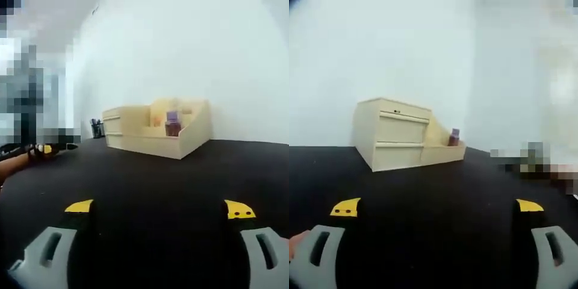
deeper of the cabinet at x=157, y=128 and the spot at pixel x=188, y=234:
The cabinet at x=157, y=128
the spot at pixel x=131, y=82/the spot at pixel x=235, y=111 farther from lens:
The spot at pixel x=131, y=82
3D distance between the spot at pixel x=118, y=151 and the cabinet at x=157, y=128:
15.1 centimeters
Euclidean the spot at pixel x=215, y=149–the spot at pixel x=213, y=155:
4.8 centimeters
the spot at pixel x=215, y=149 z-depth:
31.4 centimeters
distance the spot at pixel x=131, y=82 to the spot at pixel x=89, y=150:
40.5 centimeters
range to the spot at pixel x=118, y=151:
42.9 centimeters
